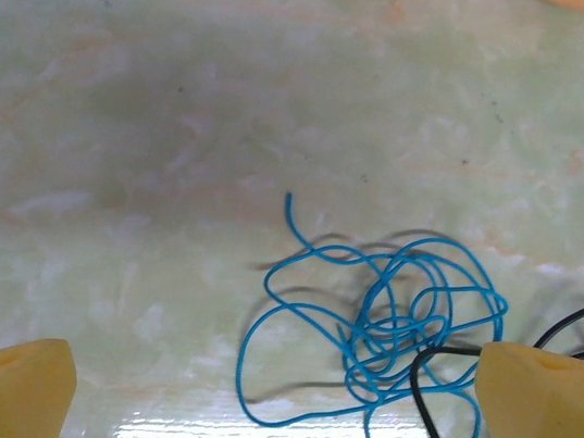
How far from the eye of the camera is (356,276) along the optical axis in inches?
7.69

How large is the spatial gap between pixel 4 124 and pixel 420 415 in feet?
0.712

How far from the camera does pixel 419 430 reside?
20.2cm

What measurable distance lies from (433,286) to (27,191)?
0.181 meters

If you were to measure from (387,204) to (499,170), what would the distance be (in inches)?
2.49

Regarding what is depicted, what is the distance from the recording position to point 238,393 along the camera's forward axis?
18.1 centimetres

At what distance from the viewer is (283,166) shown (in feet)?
0.616

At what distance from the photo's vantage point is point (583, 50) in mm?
229

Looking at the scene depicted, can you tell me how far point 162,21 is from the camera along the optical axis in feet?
0.577

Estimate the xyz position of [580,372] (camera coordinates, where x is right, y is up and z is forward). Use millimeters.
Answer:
(51, -27, 79)

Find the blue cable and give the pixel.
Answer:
[389, 318]

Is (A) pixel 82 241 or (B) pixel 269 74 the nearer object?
(A) pixel 82 241

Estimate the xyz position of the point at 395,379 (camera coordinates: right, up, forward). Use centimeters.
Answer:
(4.6, -7.2, 19.8)

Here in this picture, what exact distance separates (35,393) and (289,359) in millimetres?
121

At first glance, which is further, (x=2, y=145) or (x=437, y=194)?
(x=437, y=194)

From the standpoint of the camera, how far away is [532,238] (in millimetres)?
219

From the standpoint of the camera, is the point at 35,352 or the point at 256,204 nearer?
the point at 35,352

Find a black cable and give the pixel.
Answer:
(429, 420)

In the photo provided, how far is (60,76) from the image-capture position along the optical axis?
0.542 ft
